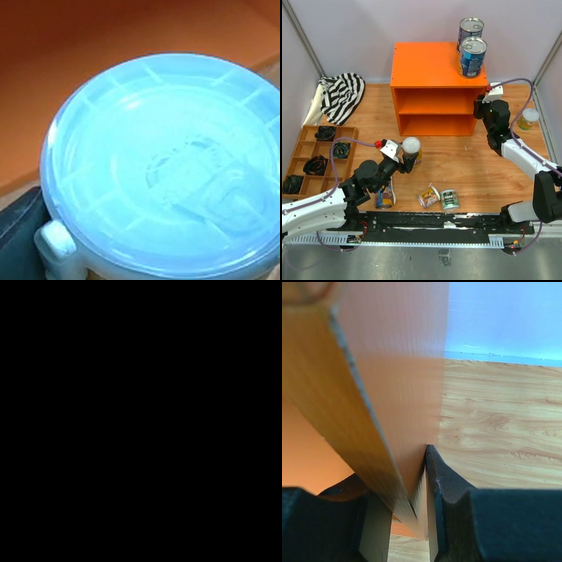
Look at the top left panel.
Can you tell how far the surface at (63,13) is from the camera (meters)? ~0.501 m
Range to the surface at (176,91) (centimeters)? ~14.0 cm
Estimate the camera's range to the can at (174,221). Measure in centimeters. ~11.9 cm
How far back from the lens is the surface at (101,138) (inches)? ~5.2 in
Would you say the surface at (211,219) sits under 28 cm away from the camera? yes
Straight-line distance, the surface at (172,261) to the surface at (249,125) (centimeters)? ~4.0 cm
